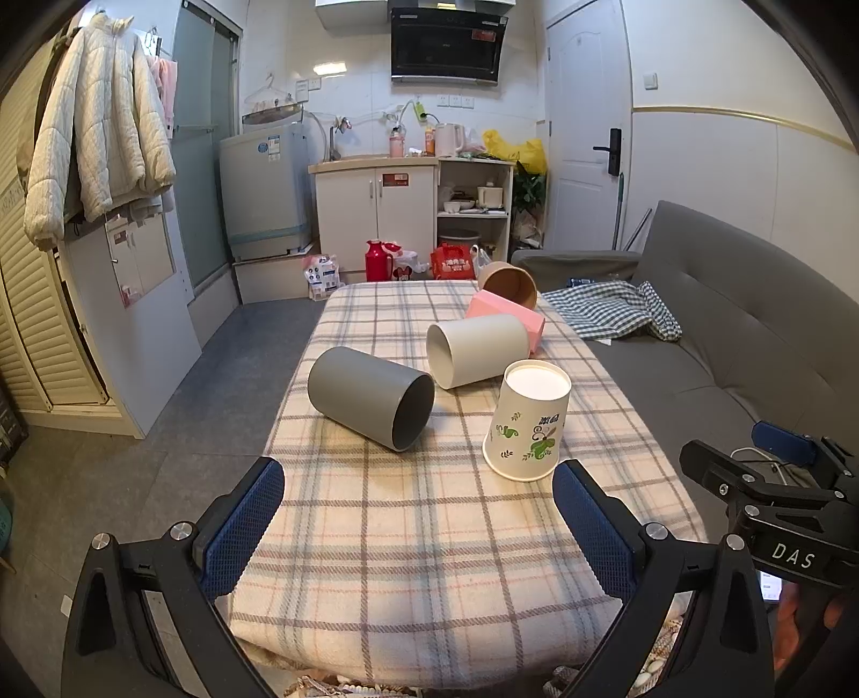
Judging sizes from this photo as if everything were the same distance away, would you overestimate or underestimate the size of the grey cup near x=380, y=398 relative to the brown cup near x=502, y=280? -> Overestimate
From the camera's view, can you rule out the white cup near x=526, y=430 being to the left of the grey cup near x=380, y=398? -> Yes
